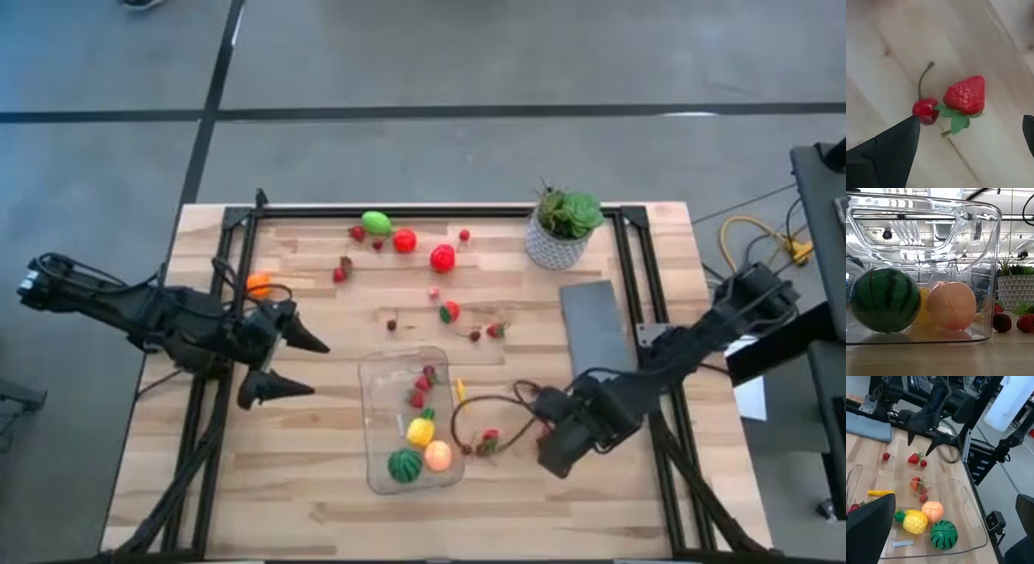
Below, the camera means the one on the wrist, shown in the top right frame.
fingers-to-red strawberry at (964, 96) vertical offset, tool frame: 0.011 m up
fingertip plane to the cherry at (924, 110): 0.025 m
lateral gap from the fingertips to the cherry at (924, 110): 0.038 m left
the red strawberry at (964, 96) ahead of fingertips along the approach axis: 0.017 m
